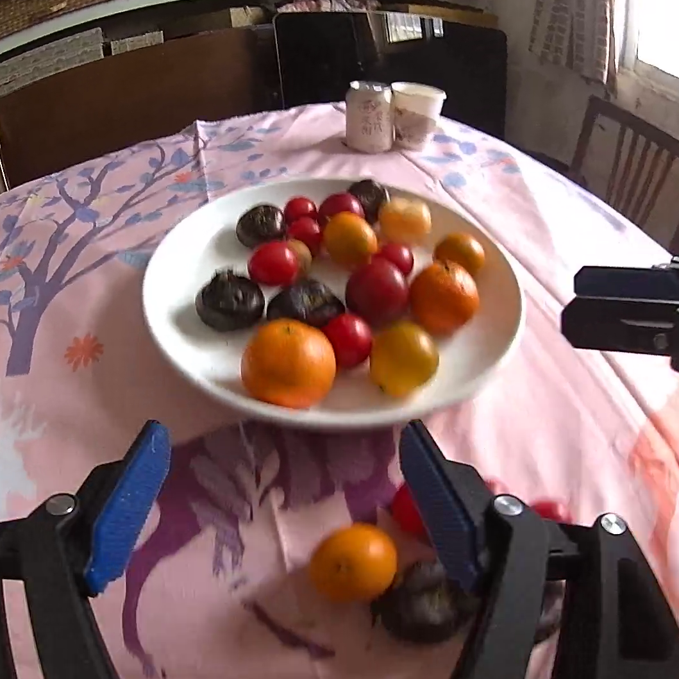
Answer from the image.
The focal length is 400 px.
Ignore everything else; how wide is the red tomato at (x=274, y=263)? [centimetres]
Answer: approximately 3.3 cm
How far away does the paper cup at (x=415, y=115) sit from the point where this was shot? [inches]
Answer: approximately 17.4 in
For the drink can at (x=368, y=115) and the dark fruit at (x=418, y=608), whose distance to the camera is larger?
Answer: the drink can
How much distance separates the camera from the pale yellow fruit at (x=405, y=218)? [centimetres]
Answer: approximately 28.7 cm
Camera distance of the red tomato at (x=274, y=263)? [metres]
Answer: approximately 0.249 m
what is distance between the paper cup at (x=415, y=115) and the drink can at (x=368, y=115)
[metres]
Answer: approximately 0.065 m
